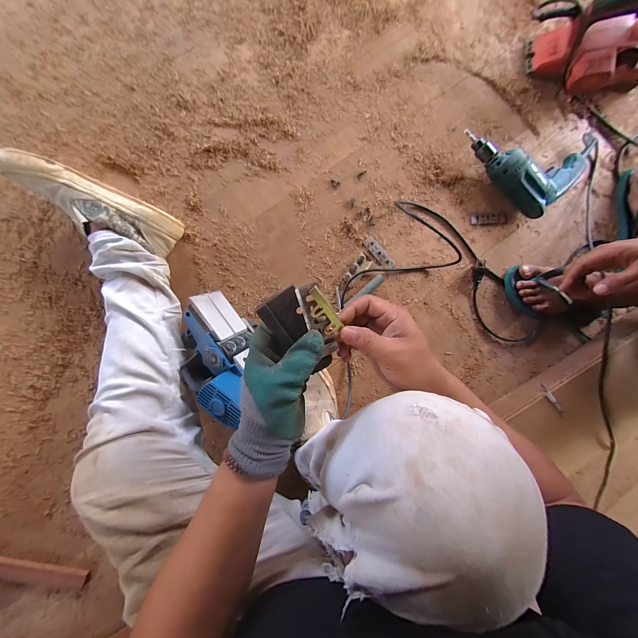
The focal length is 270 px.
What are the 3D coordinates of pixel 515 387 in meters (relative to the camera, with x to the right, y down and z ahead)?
(0.438, 0.152, 0.611)

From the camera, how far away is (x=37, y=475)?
0.514 metres

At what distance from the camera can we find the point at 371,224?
1.917 feet

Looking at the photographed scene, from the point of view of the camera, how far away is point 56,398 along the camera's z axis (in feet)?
1.704

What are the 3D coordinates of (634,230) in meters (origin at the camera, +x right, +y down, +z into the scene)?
(0.682, -0.191, 0.593)

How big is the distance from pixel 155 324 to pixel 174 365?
0.243 feet

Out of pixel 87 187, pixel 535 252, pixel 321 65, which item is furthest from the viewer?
pixel 535 252

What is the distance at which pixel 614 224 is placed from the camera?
61.8 centimetres

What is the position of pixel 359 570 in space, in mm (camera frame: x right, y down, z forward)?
(30, 191, 208)

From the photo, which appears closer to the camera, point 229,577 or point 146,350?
point 229,577

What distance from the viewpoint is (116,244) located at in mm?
447

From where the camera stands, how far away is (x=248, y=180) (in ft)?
1.830

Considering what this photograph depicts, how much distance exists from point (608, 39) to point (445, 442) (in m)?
0.856

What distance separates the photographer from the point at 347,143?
1.893ft

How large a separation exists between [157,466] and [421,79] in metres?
0.868

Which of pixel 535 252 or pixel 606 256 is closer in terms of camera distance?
pixel 606 256

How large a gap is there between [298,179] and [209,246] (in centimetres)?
22.9

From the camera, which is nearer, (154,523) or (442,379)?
(442,379)

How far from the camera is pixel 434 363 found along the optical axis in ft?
0.971

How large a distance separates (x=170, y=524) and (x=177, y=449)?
0.299ft

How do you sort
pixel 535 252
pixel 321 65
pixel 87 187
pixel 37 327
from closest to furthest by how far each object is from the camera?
pixel 87 187
pixel 37 327
pixel 321 65
pixel 535 252

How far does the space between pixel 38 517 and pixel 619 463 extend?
124.1 centimetres

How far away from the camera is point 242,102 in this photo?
552 mm
